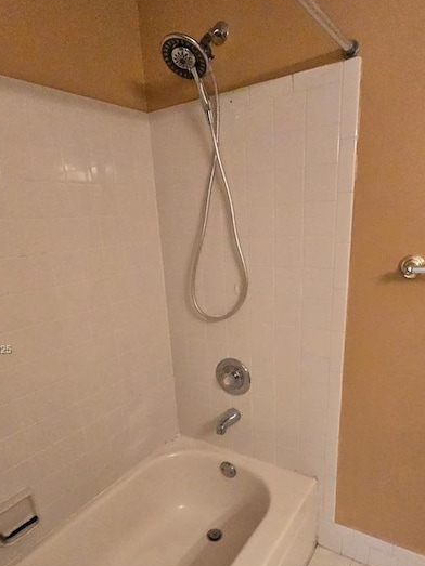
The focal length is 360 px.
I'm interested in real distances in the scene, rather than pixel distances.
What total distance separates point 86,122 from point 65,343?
2.31 ft

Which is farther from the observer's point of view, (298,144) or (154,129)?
(154,129)

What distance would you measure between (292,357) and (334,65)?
0.86 meters

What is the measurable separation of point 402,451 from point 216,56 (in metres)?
1.39

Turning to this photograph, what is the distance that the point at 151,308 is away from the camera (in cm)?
150

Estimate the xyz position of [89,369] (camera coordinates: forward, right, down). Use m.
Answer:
(1.26, -0.44, 0.32)

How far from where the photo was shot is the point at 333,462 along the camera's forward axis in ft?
4.07

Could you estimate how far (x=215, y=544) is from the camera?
51.2 inches

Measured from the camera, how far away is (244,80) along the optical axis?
125 centimetres

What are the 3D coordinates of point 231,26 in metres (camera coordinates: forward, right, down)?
(1.25, 0.06, -0.74)

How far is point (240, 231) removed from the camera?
1.31m

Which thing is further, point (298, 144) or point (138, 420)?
point (138, 420)

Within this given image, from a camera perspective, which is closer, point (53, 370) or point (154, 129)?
point (53, 370)

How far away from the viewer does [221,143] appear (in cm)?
130

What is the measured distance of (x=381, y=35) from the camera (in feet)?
3.41

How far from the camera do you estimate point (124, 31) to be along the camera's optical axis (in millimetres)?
1406

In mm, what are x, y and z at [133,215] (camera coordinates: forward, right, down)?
(1426, -290, -227)

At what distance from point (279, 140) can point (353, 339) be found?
0.66m

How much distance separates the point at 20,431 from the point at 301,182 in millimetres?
1137

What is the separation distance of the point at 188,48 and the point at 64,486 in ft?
4.55

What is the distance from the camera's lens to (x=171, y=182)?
145 centimetres
